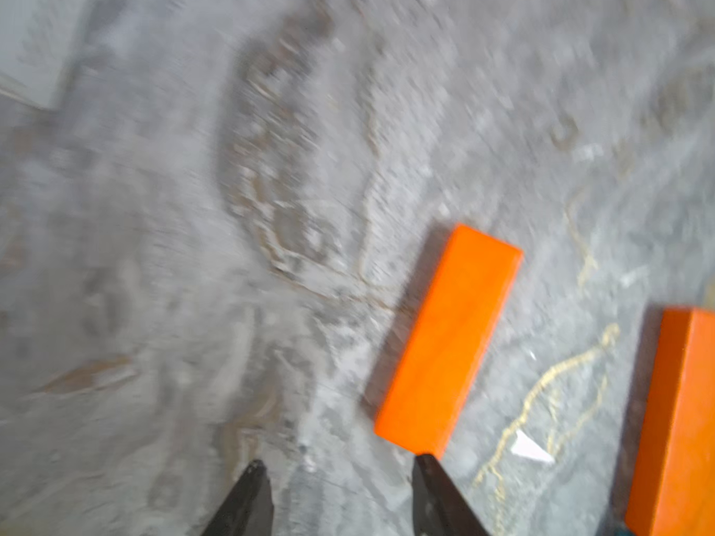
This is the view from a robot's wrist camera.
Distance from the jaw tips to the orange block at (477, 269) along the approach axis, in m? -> 0.067 m
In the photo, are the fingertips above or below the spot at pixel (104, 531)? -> above
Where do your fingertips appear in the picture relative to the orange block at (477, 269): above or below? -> below
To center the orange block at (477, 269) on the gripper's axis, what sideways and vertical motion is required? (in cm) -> 5.6 cm right, 2.3 cm up
